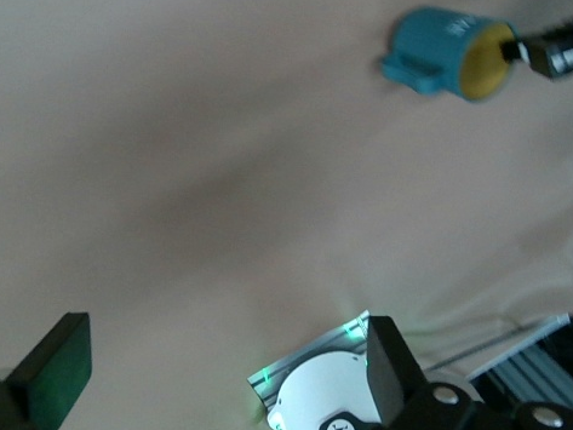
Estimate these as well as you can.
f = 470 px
Give an estimate of the overall length of the cup located at (443,50). Answer in millimetres.
Answer:
118 mm
Any idea how wide the cup located at (443,50) is, in millimetres?
Answer:
77 mm
